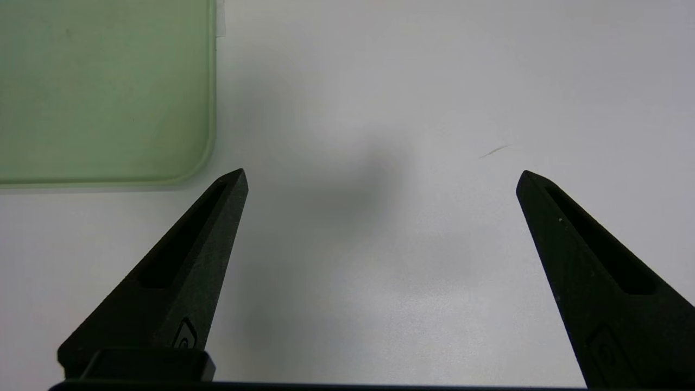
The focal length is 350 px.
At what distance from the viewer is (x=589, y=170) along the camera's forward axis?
0.823 feet

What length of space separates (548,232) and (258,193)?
7.66 inches

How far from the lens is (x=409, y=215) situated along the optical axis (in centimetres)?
24.9

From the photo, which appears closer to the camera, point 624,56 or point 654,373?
point 654,373

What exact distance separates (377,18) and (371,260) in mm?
176

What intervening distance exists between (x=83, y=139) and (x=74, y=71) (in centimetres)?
5.1

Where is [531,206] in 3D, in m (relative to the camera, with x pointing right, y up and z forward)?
(0.055, -0.003, 0.106)

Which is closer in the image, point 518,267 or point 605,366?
point 605,366

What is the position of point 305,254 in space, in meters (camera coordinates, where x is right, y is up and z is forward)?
(-0.031, -0.040, 0.247)

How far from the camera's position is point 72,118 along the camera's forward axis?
25.1cm

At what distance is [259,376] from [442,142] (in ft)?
0.68

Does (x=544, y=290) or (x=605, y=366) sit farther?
(x=544, y=290)

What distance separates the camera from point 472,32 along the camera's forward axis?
257 mm

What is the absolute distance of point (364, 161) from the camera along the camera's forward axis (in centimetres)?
25.1

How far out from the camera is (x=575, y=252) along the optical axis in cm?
8.3

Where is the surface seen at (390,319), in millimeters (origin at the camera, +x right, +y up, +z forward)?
(28, -84, 244)

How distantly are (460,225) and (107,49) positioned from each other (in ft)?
0.93

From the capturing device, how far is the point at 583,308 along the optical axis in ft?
0.26

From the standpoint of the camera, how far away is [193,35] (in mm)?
255

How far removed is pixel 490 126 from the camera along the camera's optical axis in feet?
0.83

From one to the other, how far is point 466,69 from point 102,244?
28.9cm
